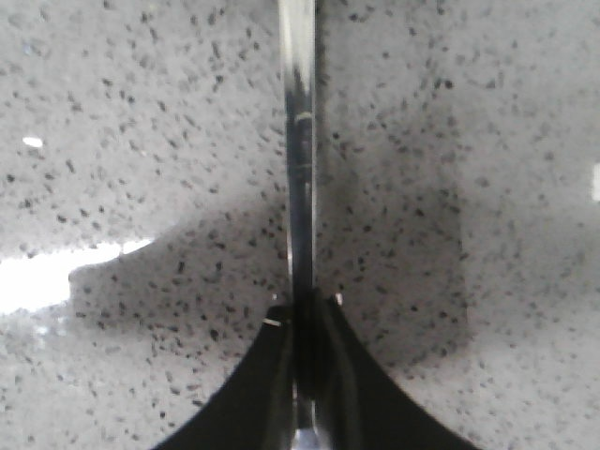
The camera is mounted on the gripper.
Next, the distance between the spot at <229, 236> and the spot at <68, 352>. Report lengths in meters. Return JSON.
Answer: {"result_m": 0.052}
What distance is the spot at <44, 223> from the camera at? Report lengths in meters. Return JSON.
Answer: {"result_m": 0.114}
distance camera the spot at <452, 80>
Report lengths in meters. Return JSON.
Answer: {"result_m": 0.118}
Find the depth of the spot at <532, 229>. Report lengths in meters. Return JSON.
Answer: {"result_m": 0.129}
Distance of the spot at <68, 352> from the lens? Report lengths in meters. Return JSON.
Answer: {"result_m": 0.121}
Need depth of the spot at <461, 35> from the camera. Report lengths in meters. Return JSON.
Answer: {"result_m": 0.116}
How far does the camera sit from the spot at <395, 232>? Report lengths in meters. Return JSON.
Answer: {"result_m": 0.125}
What's the distance between the spot at <452, 80> and the spot at <532, 229>? Report lengths in meters. Return JSON.
Answer: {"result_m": 0.047}
